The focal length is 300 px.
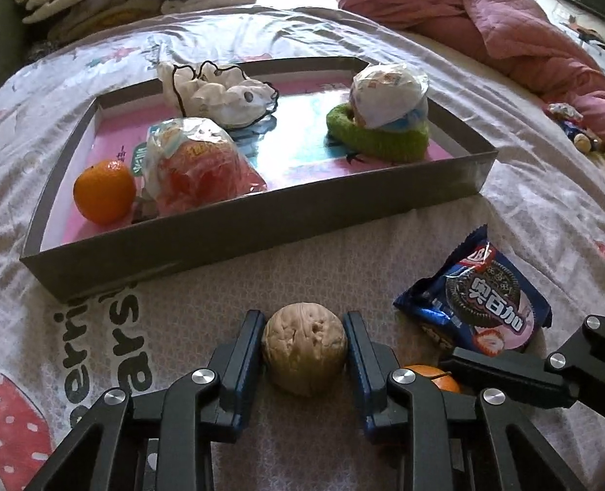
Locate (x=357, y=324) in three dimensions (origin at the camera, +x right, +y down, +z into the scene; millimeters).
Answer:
(20, 29, 108)

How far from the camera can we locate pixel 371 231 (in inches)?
6.52

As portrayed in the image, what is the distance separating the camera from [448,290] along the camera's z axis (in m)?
0.119

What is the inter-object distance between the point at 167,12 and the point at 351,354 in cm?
126.2

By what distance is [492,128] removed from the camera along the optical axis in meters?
0.262

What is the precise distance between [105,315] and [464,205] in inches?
8.95

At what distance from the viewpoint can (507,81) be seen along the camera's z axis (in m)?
0.501

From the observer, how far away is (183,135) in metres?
0.129

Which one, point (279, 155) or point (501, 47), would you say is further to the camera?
point (501, 47)

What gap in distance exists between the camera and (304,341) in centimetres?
9.7

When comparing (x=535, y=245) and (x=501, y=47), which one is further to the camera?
(x=501, y=47)

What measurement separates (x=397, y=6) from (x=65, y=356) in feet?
3.140

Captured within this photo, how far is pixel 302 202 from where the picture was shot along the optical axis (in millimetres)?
141

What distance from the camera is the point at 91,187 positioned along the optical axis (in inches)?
5.37

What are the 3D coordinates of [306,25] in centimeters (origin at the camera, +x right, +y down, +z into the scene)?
(0.7, -46.8, 51.3)

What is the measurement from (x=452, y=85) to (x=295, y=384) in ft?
1.442

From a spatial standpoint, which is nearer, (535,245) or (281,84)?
(535,245)

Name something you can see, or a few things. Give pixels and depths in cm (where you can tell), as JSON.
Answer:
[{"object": "green ring", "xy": [388, 144]}, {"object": "grey tray", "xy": [234, 233], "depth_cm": 14.0}, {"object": "pink quilt", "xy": [506, 24], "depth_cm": 43.2}, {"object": "wrapped snack bag", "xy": [197, 169], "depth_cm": 12.6}, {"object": "white cloth", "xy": [214, 95], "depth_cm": 18.8}, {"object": "tan walnut", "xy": [304, 355], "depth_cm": 9.5}]
